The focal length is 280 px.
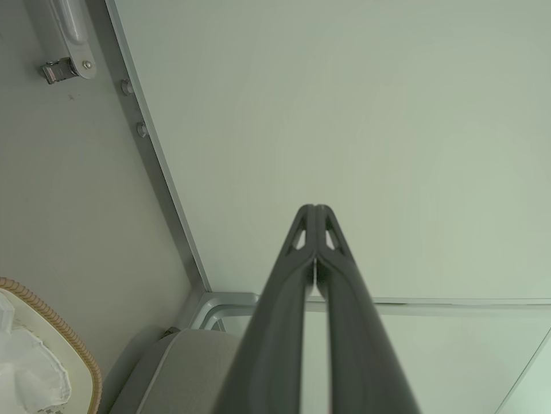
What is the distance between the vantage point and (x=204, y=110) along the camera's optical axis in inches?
23.65

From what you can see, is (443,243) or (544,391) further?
(544,391)

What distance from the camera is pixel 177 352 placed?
2.108 feet

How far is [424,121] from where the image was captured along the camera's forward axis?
1.704 ft

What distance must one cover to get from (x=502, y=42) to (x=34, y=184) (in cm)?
79.4

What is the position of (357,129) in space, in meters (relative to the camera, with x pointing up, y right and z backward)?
(0.157, 0.166, -0.562)

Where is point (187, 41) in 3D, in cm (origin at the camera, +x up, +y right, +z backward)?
(30.6, -16.2, -53.0)

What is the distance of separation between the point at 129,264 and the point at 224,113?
40.5cm

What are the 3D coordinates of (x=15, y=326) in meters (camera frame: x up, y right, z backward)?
(-0.145, -0.315, -0.362)

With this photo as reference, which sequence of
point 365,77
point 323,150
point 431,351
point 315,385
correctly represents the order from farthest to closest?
1. point 315,385
2. point 431,351
3. point 323,150
4. point 365,77

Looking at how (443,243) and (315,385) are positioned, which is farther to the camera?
(315,385)

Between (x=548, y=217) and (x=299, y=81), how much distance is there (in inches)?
24.71

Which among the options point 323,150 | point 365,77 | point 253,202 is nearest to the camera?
point 365,77

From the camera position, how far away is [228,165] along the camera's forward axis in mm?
666

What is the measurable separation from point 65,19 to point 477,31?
25.31 inches

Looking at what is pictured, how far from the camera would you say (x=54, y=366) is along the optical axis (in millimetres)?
412

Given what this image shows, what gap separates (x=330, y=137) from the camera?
582 millimetres

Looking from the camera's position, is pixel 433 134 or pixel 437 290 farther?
pixel 437 290

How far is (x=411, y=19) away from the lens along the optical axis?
43.4 cm

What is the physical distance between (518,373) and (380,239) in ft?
2.599

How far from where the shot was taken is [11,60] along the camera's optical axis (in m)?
0.428

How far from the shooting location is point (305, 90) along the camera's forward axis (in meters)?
0.540

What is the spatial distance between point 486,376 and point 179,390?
103.3 centimetres
